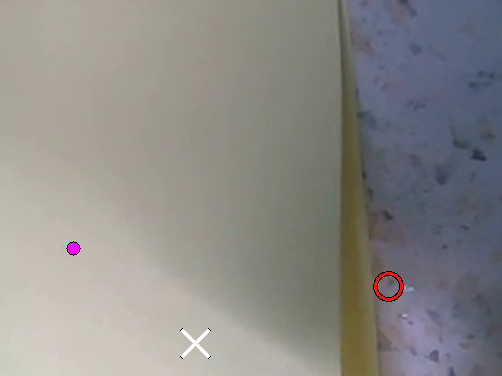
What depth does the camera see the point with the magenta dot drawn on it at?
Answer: 0.137 m
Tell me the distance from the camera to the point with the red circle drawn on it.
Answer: 0.100 m
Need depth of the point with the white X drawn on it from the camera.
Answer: 0.127 m
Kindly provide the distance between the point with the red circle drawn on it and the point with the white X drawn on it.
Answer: 0.042 m
